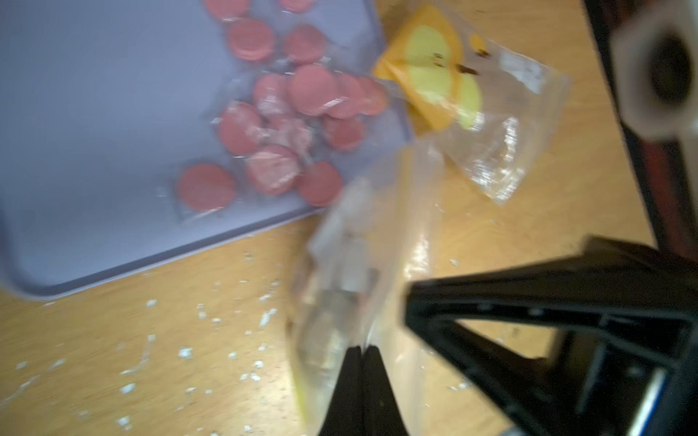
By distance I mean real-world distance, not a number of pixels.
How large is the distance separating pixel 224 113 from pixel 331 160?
11.0cm

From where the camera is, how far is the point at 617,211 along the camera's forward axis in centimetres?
36.7

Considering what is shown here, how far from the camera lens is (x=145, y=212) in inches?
8.70

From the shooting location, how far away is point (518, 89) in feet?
0.859

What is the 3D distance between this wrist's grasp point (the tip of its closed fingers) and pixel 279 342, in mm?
184

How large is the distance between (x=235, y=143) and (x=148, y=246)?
11.7 centimetres

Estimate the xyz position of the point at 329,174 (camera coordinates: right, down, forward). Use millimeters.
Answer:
(-28, -44, 249)

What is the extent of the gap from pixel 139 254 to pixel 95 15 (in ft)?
0.666

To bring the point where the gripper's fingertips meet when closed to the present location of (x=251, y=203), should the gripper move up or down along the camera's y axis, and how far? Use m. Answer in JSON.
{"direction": "up", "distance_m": 0.067}

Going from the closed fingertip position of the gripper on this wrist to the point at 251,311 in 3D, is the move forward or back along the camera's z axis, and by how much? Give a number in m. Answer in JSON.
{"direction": "forward", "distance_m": 0.148}

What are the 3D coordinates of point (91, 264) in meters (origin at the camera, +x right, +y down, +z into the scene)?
(-0.229, 0.035, 0.210)

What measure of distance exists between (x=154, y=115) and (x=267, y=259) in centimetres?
16.1

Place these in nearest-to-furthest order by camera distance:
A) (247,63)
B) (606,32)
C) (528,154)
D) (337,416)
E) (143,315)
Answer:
(337,416)
(143,315)
(247,63)
(528,154)
(606,32)

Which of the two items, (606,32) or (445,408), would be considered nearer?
(445,408)

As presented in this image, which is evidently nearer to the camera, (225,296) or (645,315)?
(645,315)

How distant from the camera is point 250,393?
240 millimetres

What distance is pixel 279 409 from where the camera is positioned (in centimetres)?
24.5

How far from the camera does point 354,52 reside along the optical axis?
27.4 centimetres

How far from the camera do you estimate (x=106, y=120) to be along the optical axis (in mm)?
217

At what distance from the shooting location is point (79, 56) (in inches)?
8.44

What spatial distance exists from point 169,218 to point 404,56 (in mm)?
258

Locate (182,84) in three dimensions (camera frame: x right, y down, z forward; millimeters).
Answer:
(-166, -122, 232)

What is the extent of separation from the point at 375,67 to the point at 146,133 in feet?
0.713

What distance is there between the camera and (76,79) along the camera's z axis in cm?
21.3

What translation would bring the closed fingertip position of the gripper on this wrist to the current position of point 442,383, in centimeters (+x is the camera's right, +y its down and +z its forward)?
(10.0, 12.9, 19.3)

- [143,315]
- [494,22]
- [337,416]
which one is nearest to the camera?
[337,416]

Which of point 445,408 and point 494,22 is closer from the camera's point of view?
point 445,408
